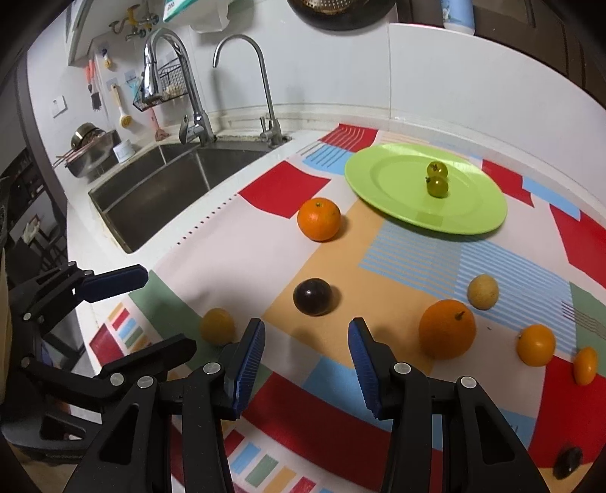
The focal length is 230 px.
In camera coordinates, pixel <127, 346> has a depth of sixteen centimetres.
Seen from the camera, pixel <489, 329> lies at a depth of thirteen centimetres.
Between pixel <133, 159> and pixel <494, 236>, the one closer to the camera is pixel <494, 236>.
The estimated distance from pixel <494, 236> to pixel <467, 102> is twenty-six centimetres.
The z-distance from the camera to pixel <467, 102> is twenty-six centimetres.
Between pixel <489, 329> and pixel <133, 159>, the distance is one hundred thirteen centimetres.
